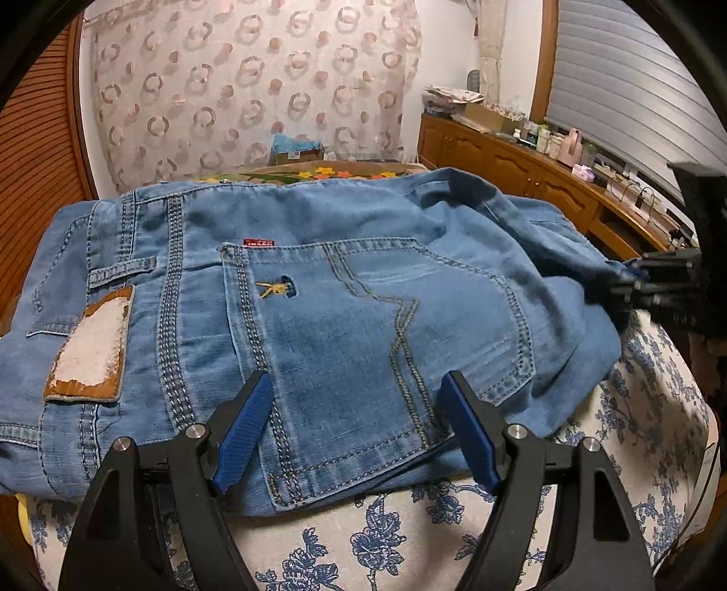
Looking through the camera, the spot at (556, 187) is about 102 centimetres away.
From the viewpoint, the spot at (194, 118) is farther than the spot at (434, 292) by approximately 110 centimetres.
As the crow flies, the spot at (456, 296) to the spot at (547, 317) is 6 centimetres.
The spot at (547, 317) is farther from the camera than the spot at (482, 501) by 4 centimetres.
A string stretched from the spot at (194, 118) to the spot at (556, 187) would measure 208 centimetres.
The camera is separated from the spot at (211, 270) by 14 centimetres.
